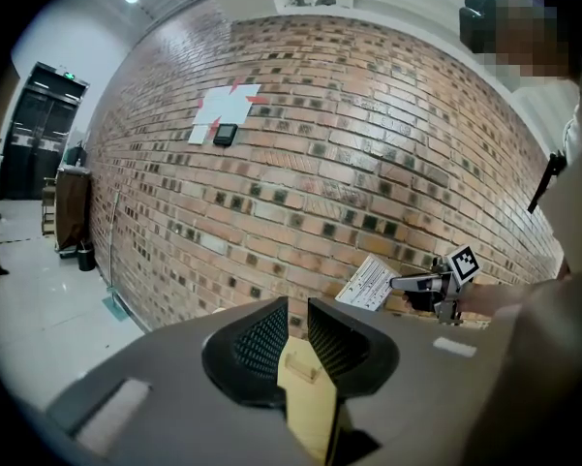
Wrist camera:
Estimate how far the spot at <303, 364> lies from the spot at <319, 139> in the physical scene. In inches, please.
28.4 in
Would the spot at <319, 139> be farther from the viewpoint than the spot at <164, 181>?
no
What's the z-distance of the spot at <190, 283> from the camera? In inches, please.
23.0 in
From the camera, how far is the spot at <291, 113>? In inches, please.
17.3 in
